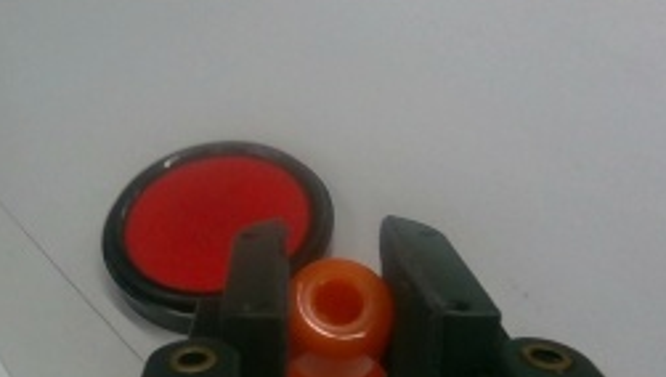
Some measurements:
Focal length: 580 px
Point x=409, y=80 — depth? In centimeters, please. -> It's 24.1 centimeters away.
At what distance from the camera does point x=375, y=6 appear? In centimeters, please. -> Depth: 28.5 centimeters.
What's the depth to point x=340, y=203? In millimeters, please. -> Around 191 millimeters.
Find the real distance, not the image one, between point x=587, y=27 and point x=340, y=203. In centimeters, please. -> Around 15.0 centimeters.
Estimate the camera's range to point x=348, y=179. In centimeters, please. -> Approximately 20.0 centimeters.
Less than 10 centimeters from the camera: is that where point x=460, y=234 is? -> no
